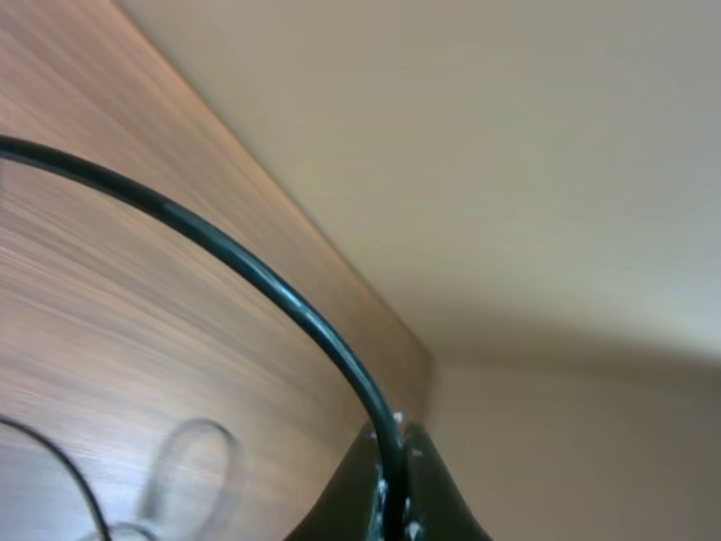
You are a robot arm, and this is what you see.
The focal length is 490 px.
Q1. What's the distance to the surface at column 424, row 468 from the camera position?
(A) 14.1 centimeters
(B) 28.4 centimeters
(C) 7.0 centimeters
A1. (C)

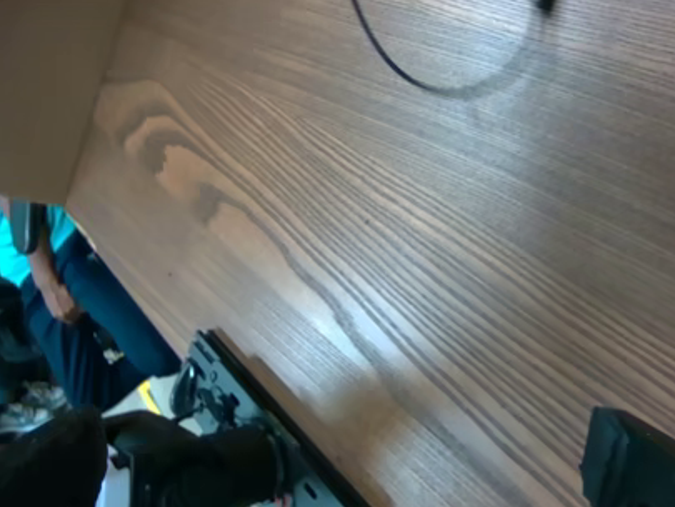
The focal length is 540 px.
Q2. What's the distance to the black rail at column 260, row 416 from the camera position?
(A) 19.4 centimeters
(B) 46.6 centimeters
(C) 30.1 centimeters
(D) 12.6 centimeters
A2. (B)

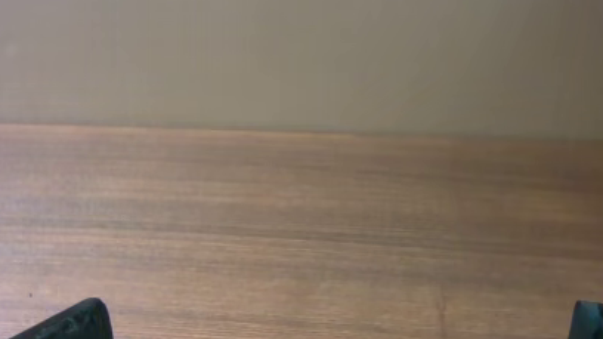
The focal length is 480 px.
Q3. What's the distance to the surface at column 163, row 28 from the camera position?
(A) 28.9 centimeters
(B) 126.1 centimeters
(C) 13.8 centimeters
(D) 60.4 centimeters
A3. (D)

